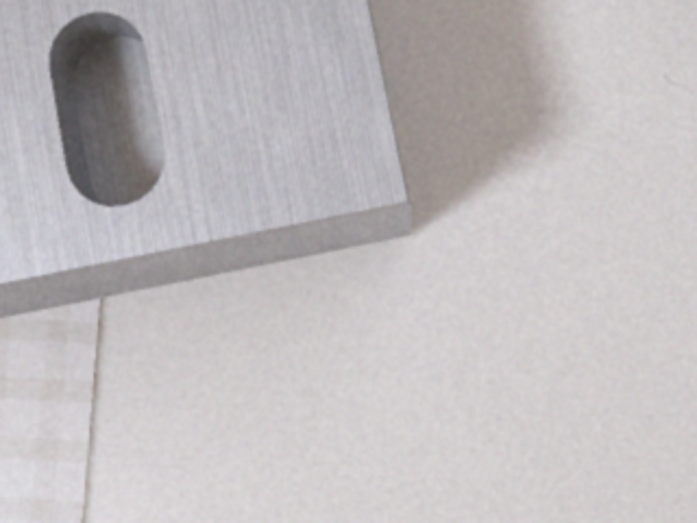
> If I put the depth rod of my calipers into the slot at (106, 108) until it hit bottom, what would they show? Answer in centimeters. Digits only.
2
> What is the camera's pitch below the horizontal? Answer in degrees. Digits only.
86
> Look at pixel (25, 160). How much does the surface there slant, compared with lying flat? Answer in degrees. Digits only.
0
